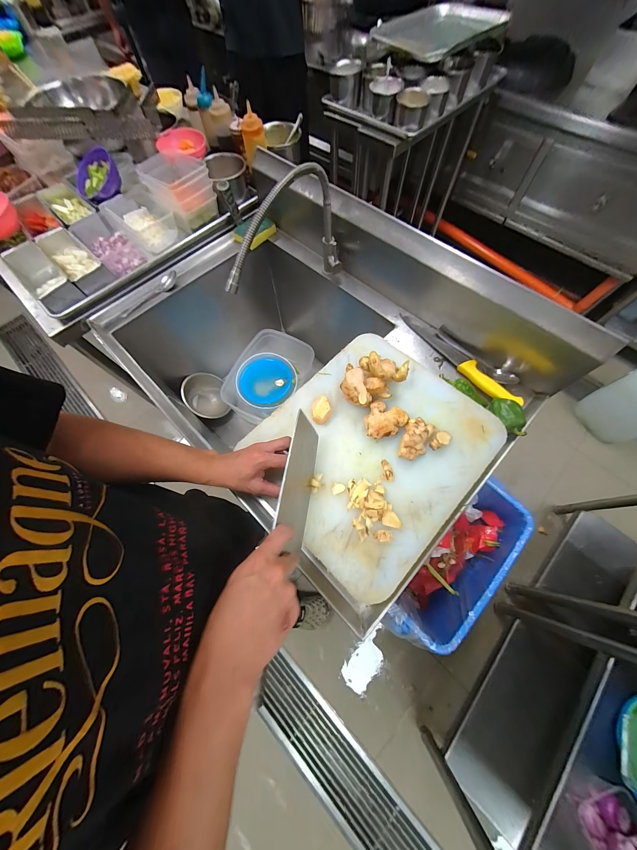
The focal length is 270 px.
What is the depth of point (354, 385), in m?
0.466
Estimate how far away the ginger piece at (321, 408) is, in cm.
49.7
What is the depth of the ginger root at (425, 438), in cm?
46.6
